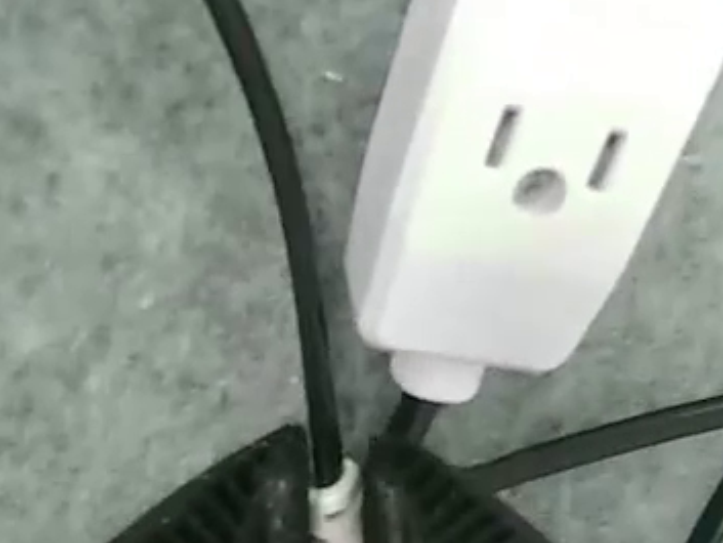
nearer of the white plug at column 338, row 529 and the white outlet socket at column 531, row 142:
white outlet socket
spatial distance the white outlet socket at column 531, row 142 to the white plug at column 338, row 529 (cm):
5.8
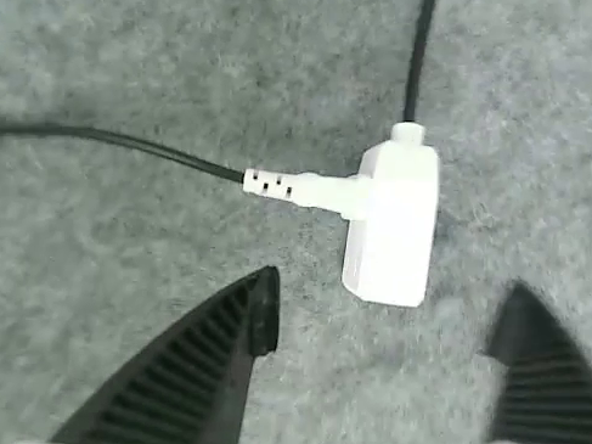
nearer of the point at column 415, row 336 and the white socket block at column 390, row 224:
white socket block at column 390, row 224
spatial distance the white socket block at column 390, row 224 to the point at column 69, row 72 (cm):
11.5
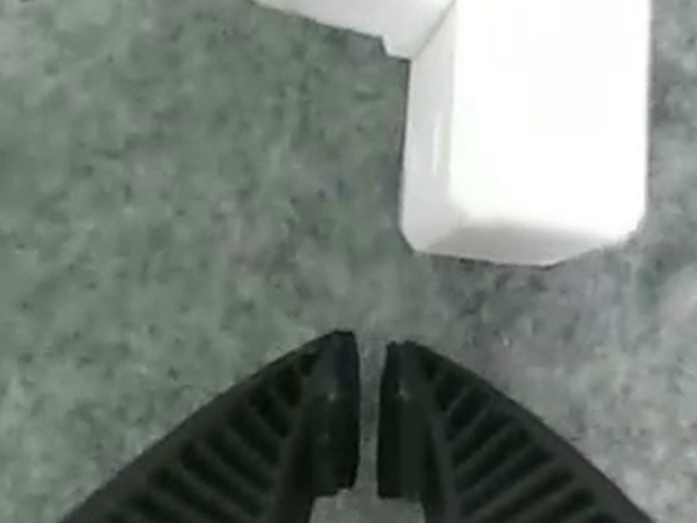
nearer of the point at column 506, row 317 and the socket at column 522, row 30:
socket at column 522, row 30
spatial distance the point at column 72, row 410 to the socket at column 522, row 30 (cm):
6.8
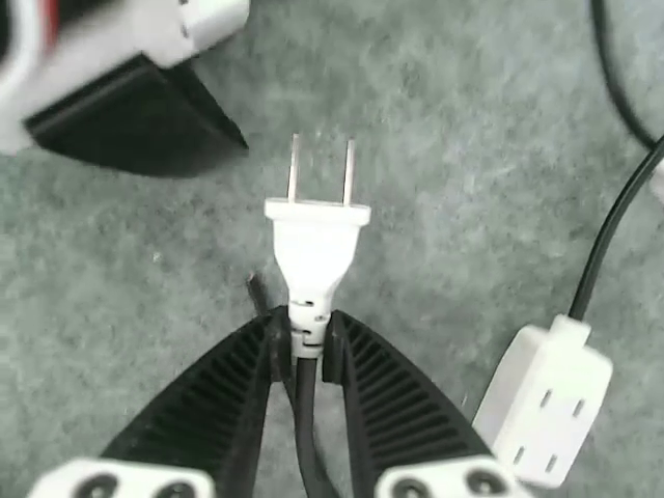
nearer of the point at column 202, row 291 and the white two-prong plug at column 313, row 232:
white two-prong plug at column 313, row 232
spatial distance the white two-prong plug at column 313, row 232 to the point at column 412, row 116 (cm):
6.4
